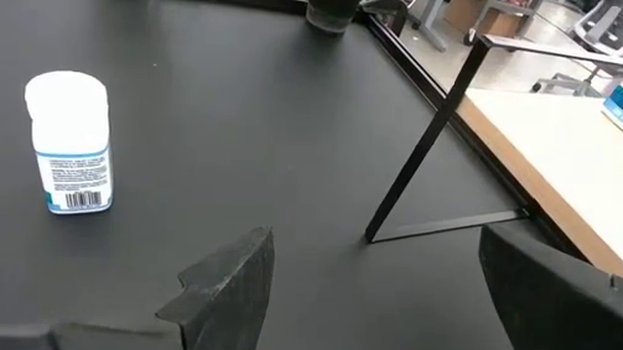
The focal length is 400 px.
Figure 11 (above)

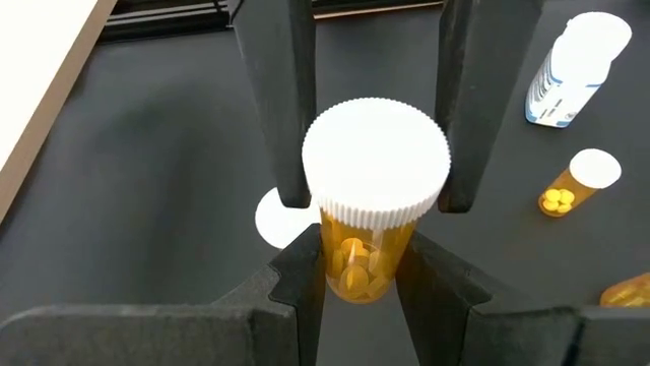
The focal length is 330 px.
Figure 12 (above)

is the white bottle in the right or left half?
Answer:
right
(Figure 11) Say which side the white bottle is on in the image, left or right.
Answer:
left
